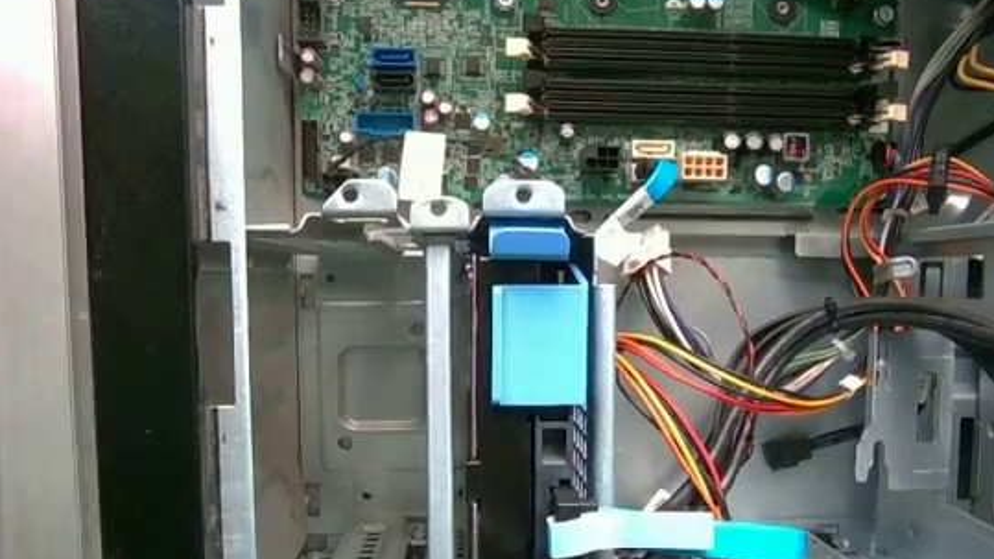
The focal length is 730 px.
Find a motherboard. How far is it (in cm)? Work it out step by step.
Position in the image: (585, 32)
Endpoints: (295, 46), (887, 46)
Size in pixels = 887 - 295 = 592 px
Physical size ≈ 23.4 cm
Depth = focal length * physical size / size in pixels = 730 * 23.4 / 592 = 28.9 cm
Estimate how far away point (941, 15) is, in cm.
31.4
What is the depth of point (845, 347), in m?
0.301
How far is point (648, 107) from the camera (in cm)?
29.1
